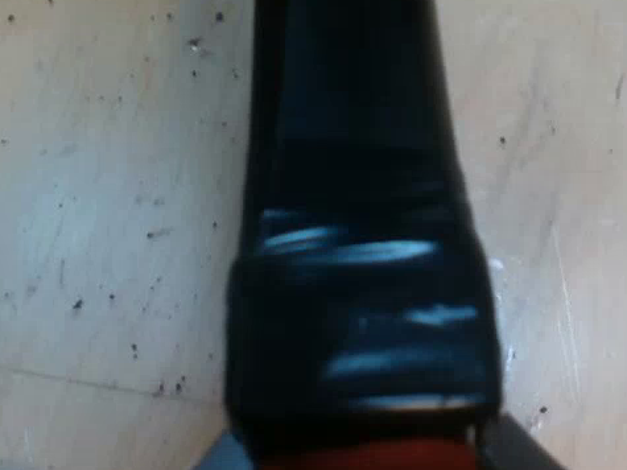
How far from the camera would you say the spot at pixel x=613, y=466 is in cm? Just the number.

20

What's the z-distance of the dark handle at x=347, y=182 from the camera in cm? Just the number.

9

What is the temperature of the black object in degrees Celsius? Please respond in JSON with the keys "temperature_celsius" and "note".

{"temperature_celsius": null, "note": "The temperature cannot be determined from the photo."}

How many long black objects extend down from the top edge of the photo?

There is one long black object extending down from the top edge.

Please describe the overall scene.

A glossy black object, wider towards the bottom of the view, lies over a pale surface marked with dark specks and scratches. Something red is partly visible at the bottom edge, and the image is somewhat blurry.

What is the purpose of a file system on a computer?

A file system organises how data is stored, named and retrieved on a storage device.

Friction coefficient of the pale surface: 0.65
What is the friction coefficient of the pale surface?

The friction coefficient of the pale surface is 0.65.

